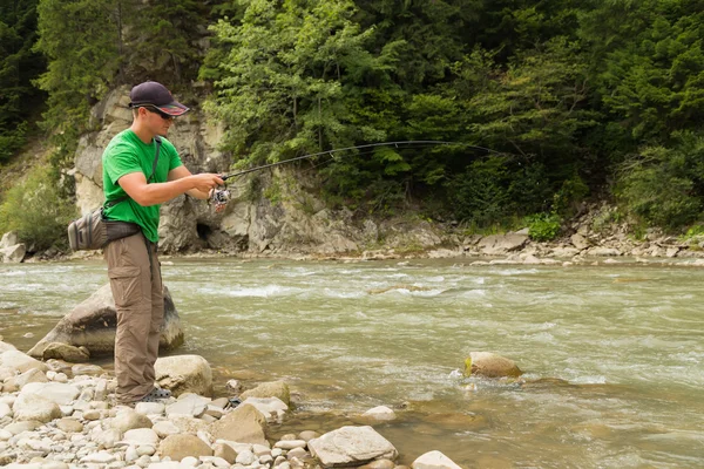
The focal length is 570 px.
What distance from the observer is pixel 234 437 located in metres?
2.96

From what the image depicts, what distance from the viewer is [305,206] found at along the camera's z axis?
20766mm

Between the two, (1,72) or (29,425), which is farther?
(1,72)

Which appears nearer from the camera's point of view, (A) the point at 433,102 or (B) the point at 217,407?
(B) the point at 217,407

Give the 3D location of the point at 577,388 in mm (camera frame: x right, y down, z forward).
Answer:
(1585, 1082, 4008)

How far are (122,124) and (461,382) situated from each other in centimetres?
2297

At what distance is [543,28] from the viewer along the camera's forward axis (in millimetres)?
23359

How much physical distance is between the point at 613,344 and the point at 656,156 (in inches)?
550

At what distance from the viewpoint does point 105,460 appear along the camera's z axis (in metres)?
2.60

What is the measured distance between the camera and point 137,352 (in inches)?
134

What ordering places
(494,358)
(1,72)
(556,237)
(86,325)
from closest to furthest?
(494,358) < (86,325) < (556,237) < (1,72)

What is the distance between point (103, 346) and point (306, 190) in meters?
16.3

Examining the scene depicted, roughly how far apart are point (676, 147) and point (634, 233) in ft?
9.42

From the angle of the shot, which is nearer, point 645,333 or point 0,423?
point 0,423

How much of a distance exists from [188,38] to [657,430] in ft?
83.8

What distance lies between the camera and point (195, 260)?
18.9 metres

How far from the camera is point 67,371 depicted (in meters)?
4.54

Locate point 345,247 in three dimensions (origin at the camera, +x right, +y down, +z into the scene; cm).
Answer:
(-22, 47, 1978)

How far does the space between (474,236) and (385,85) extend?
21.0 feet

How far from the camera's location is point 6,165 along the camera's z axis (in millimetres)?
30750

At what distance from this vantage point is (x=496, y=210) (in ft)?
67.3

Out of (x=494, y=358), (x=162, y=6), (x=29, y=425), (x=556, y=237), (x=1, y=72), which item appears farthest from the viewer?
(x=1, y=72)

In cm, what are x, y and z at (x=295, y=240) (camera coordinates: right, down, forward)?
(-202, 23, 2031)
